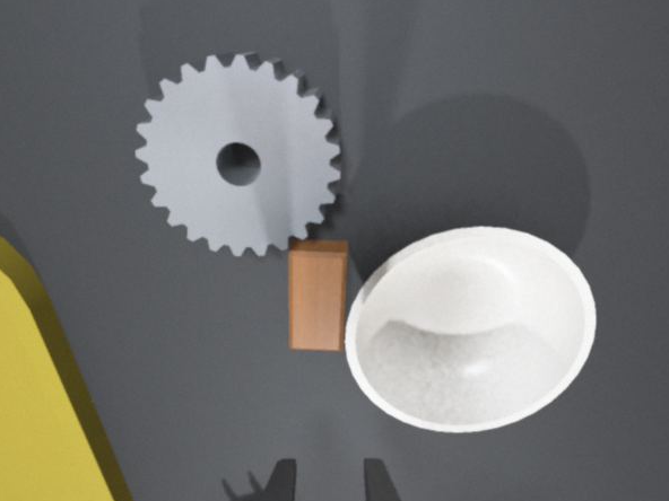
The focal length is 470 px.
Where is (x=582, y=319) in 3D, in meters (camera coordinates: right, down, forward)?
(0.076, 0.021, 0.143)

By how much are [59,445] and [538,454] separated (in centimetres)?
20.0

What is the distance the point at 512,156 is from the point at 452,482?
0.144 metres

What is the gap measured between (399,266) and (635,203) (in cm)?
7.8

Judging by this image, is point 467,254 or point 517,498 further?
point 517,498

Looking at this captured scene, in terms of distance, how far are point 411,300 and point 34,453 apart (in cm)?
17.1

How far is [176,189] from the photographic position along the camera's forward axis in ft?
0.431

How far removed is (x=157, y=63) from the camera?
13.5 cm

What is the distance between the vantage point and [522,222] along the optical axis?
15.2 centimetres

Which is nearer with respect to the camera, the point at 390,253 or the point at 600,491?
the point at 390,253

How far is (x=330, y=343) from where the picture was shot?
0.527 feet

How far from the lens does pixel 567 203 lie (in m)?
0.149

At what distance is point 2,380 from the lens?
18.4cm

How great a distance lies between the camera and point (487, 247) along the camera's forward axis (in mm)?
148

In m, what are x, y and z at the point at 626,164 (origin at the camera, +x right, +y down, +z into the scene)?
(0.090, -0.027, 0.143)

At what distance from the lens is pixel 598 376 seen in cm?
17.8

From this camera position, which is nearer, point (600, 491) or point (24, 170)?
point (24, 170)
